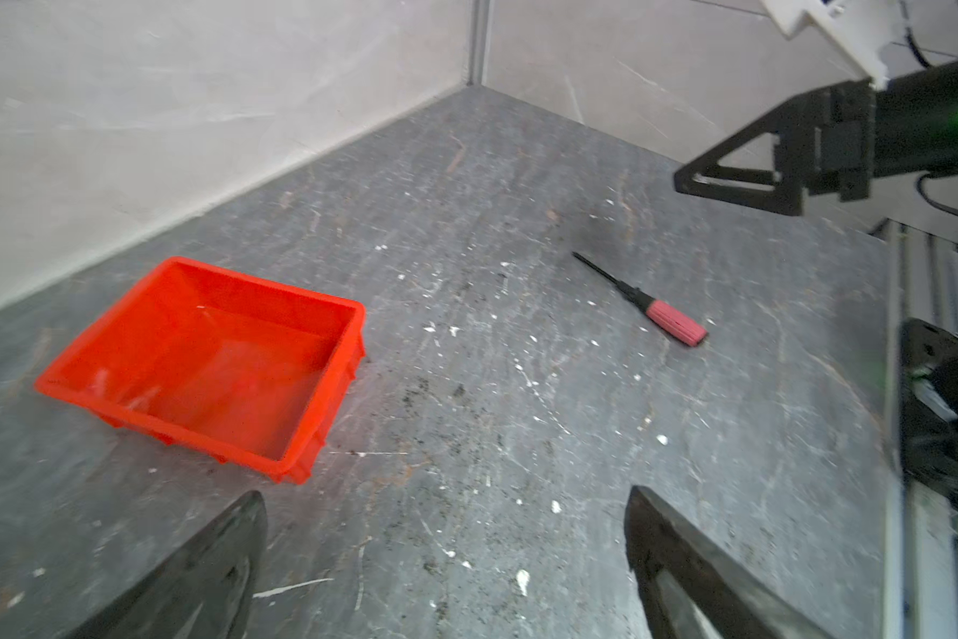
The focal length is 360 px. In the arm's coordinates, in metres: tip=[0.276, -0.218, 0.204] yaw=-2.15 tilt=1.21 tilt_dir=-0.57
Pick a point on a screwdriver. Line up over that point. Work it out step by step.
Screwdriver: at (672, 320)
Where the gripper would land: (445, 609)
Error right in the image ≈ 0.239 m
Error up in the image ≈ 0.223 m
Image right, in the arm's axes = (cos(yaw), sin(yaw)) = (cos(-2.15), sin(-2.15)) = (-0.547, -0.837)
Image up, in the arm's axes = (-sin(yaw), cos(yaw)) = (0.837, -0.547)
Move = error right · image right + error up · image up = 0.239 · (-0.547, -0.837) + 0.223 · (0.837, -0.547) = (0.056, -0.322) m
New position = tip + move = (0.276, -0.218) + (0.056, -0.322) = (0.332, -0.540) m
Distance to move = √(0.056² + (-0.322)²) = 0.327 m
Lined up already (within 0.02 m)? 0.327 ≥ 0.02, so no
